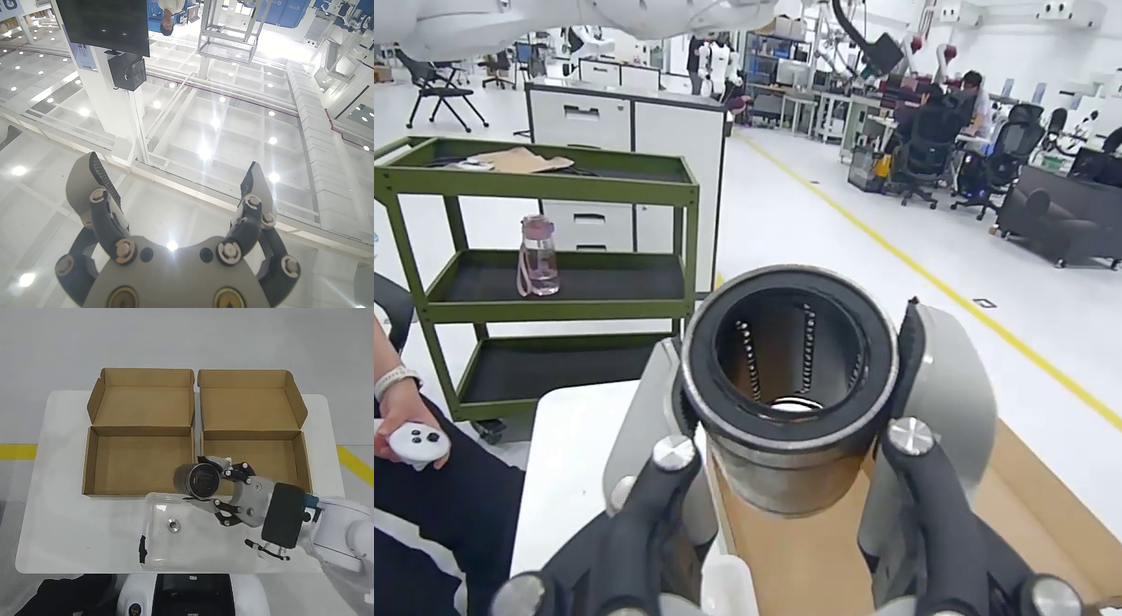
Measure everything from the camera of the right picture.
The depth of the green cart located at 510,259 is 143 centimetres.
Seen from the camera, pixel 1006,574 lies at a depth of 6 centimetres.
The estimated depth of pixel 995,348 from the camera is 195 centimetres.
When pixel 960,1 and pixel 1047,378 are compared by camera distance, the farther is pixel 960,1.
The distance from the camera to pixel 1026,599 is 6 centimetres.
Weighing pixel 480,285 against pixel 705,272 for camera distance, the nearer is pixel 480,285.
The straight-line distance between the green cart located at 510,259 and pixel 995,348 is 197 centimetres.
